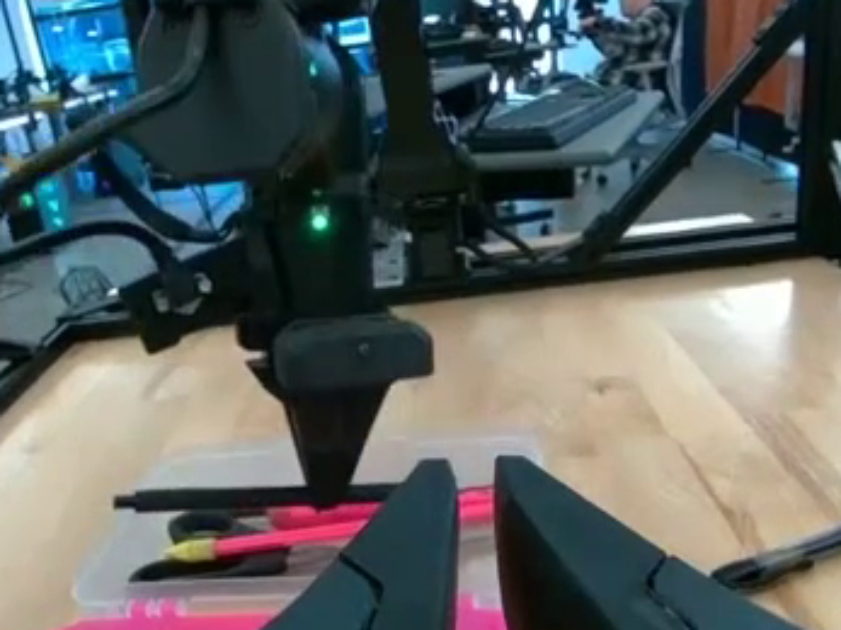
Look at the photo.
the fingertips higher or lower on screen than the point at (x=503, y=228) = Lower.
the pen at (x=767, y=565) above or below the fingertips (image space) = Below.
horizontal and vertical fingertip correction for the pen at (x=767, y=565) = Right: 15.5 cm, down: 15.6 cm.
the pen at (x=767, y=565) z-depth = 34.8 cm.
